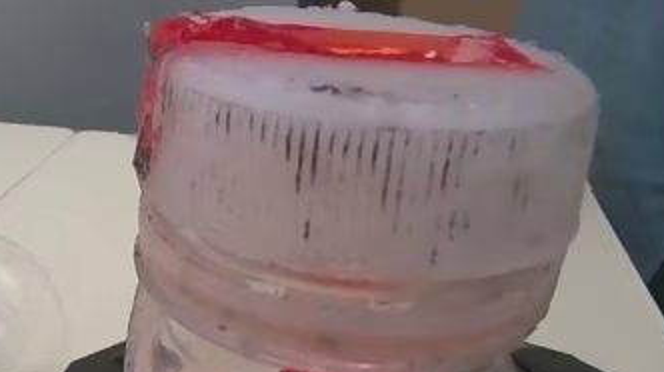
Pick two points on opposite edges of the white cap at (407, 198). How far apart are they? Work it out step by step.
Real size ~ 3.5 cm
Edge pixels: (148, 162), (576, 222)
Size in pixels = sqrt((576 - 148)**2 + (222 - 162)**2) = 432 px
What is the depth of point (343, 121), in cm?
5.6
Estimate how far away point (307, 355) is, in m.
0.064
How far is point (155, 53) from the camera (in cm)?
6.7
